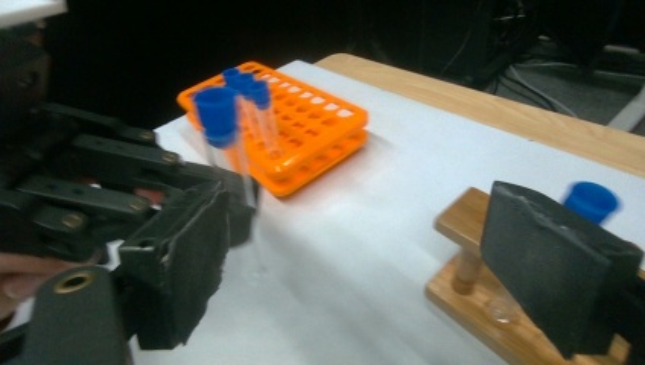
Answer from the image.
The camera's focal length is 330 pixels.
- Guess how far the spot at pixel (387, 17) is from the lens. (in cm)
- About 146.3 centimetres.
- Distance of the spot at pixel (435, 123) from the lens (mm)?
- Around 386 millimetres.
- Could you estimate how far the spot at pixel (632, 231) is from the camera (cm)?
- The spot at pixel (632, 231) sits about 24.7 centimetres away.
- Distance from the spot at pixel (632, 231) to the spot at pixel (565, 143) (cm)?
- I'd say 14.0 centimetres.
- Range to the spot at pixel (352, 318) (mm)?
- 231 millimetres from the camera.
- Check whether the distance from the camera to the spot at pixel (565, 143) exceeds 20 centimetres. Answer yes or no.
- Yes
